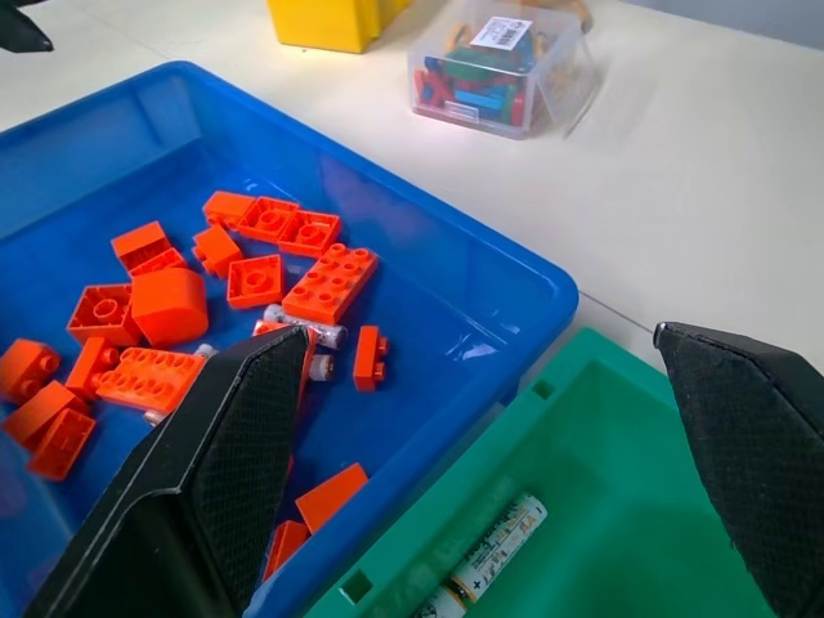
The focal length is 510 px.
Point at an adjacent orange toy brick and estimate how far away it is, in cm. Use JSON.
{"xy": [339, 276], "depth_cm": 28.9}
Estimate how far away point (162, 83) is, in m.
0.37
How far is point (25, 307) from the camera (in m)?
0.30
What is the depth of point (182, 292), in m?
0.28
